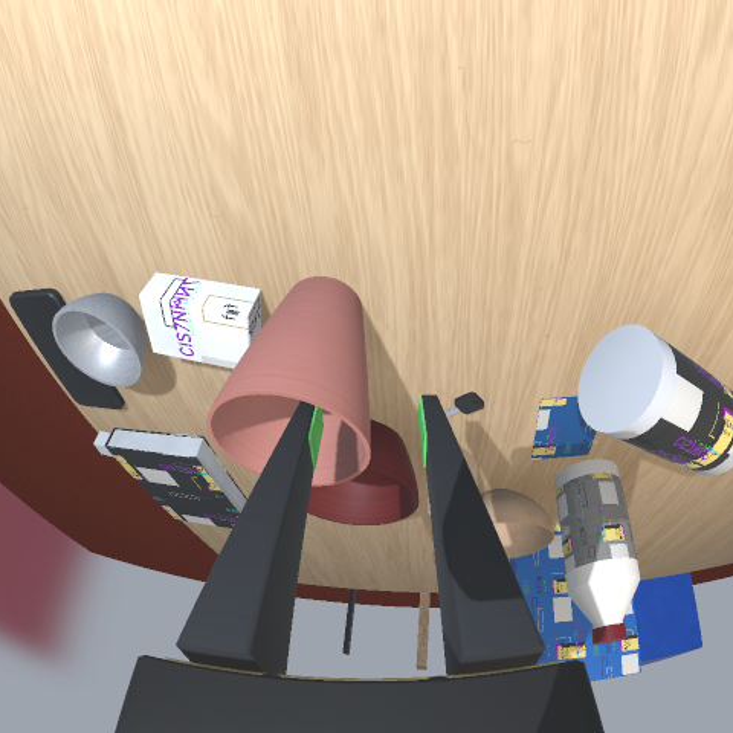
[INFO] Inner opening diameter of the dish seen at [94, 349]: 7.2 cm
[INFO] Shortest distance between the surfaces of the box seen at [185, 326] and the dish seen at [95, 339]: 0.9 cm
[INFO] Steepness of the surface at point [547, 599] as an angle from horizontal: 90 degrees
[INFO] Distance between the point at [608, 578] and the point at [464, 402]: 18.9 cm
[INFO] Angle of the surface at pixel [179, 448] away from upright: 1 degree
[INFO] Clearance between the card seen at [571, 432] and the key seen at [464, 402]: 4.3 cm
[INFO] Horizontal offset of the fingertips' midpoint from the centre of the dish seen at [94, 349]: 20.8 cm
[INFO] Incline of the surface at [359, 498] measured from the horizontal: 75 degrees
